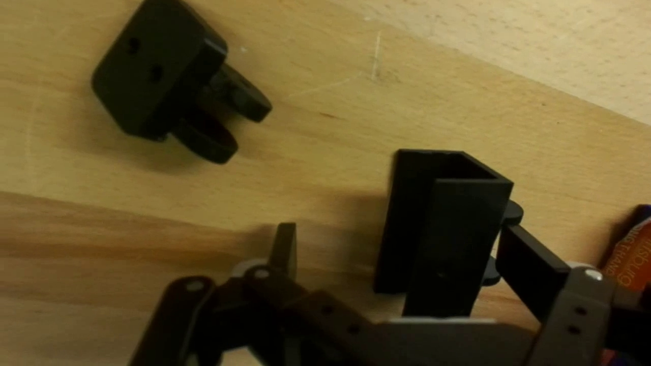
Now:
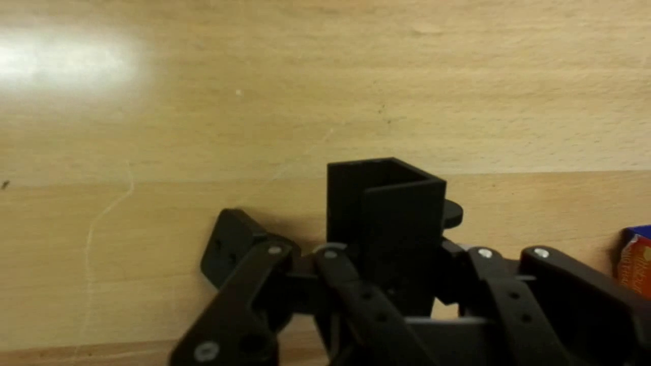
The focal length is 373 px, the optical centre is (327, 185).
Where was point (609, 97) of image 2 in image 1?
out of view
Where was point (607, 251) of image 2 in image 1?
[613, 225]
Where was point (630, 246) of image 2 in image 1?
[642, 226]
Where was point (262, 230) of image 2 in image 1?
[221, 41]
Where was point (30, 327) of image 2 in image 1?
out of view
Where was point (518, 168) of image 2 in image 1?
[579, 90]
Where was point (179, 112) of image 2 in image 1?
out of view
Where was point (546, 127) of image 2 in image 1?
[633, 46]
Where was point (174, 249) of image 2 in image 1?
[48, 38]
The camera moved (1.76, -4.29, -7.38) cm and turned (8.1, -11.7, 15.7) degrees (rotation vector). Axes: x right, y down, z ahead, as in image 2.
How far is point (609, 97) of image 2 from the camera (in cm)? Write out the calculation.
In image 1: out of view, so can't triangulate
Depth ≈ 21.5 cm
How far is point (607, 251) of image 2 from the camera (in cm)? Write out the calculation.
In image 1: (613, 225)
Lens distortion: small
Corrected for the turn = (613, 225) rotated by (-8.1, 11.7, -15.7) degrees = (771, 183)
Shift in x = 771 - 607 = 164 px
Pixels from centre = 771 - 327 = 444 px
Depth = (focal length · move right - pixels from centre · move ahead) / shift = (373 · 1.76 - 444 · (-7.38)) / 164 = (656.48 - (-3276.72)) / 164 = 3933.2 / 164 = 24.0 cm
